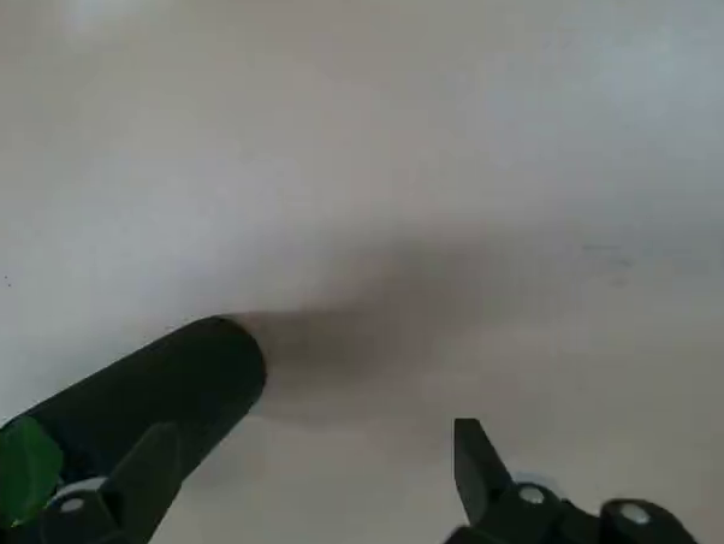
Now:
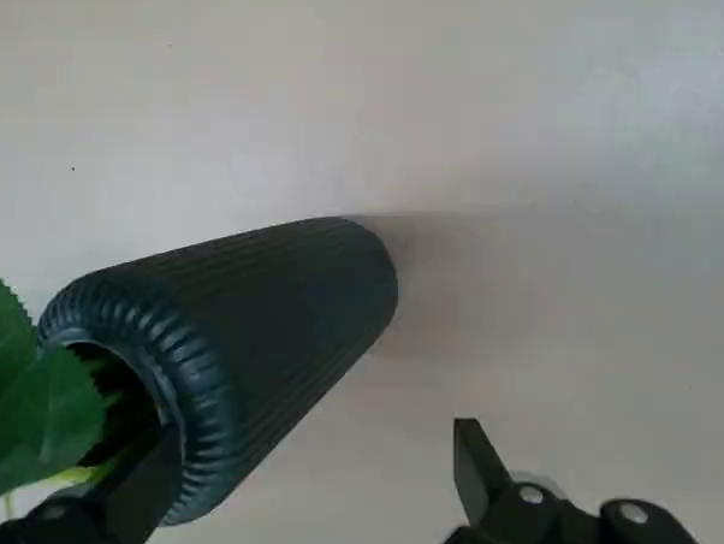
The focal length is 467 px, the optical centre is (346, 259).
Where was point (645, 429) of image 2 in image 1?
[448, 456]
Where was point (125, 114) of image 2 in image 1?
[48, 241]
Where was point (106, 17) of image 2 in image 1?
[25, 168]
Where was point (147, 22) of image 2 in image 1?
[57, 172]
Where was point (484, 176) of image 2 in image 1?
[313, 281]
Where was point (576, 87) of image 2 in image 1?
[365, 217]
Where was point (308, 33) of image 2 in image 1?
[178, 180]
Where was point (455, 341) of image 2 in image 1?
[311, 402]
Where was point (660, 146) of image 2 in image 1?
[425, 257]
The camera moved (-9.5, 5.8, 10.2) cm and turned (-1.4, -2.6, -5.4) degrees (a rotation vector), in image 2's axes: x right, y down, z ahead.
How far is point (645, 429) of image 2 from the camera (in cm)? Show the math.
Same point in image 1: (448, 456)
Lens distortion: small
With the camera's turn undone = (448, 456) rotated by (1.4, 2.6, 5.4) degrees = (451, 454)
Disparity in x = 451 − 645 = -194 px
Pixels from centre = 451 − 346 = 105 px
Depth = (focal length × move right − pixels from centre × move ahead) / disparity = (467 × (-9.5) − 105 × 10.2) / (-194) = (-4436.5 − 1071) / (-194) = -5507.5 / (-194) = 28.4 cm
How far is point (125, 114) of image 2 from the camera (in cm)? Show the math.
Same point in image 1: (48, 241)
Lens distortion: small
With the camera's turn undone = (48, 241) rotated by (1.4, 2.6, 5.4) degrees = (80, 204)
Disparity in y = 204 − 114 = 90 px
Pixels from centre = 204 − 259 = -55 px
Depth = (focal length × move down − pixels from centre × move ahead) / disparity = (467 × 5.8 − (-55) × 10.2) / 90 = (2708.6 − (-561)) / 90 = 3269.6 / 90 = 36.3 cm
